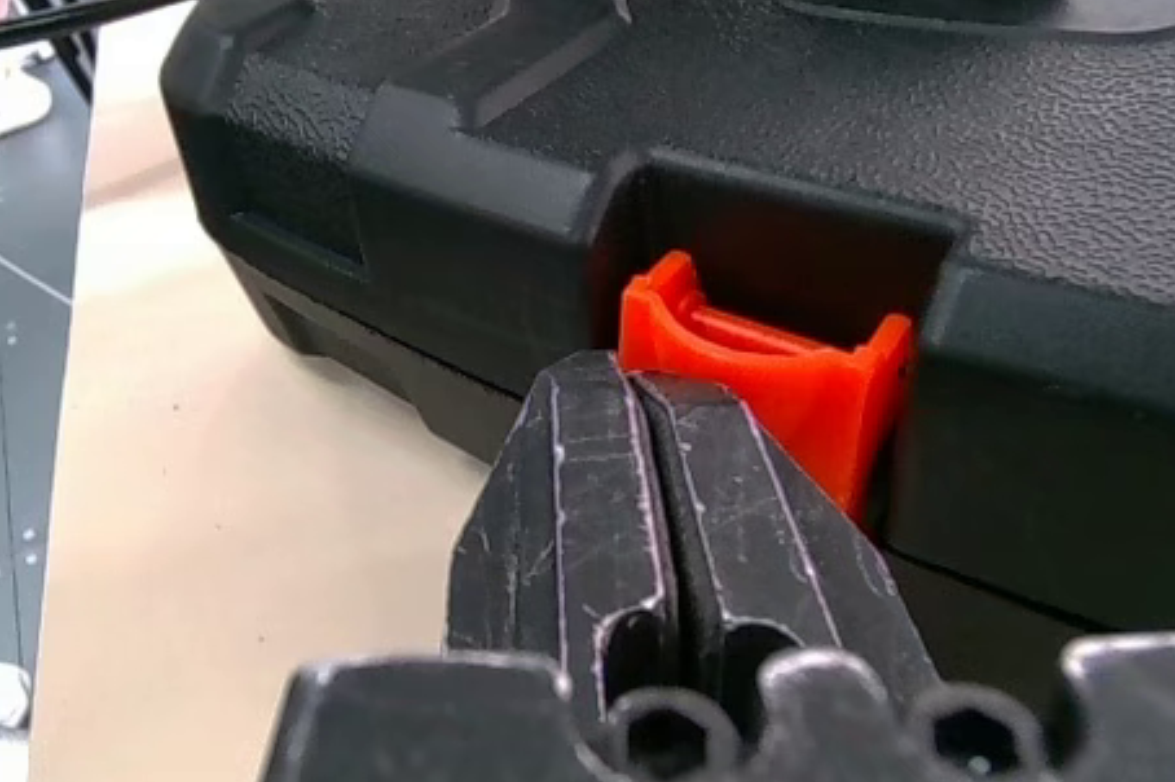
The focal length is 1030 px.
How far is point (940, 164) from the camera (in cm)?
10.6
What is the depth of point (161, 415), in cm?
19.5
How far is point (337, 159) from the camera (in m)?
0.137
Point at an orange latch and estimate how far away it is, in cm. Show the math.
Pixel: (762, 371)
Edge pixels: (619, 325), (894, 423)
Size in the image = √((894 - 619)² + (423 - 325)²) = 292 px
True size ≈ 2.8 cm
Depth = focal length × true size / size in the image = 1030 × 2.8 / 292 = 9.9 cm
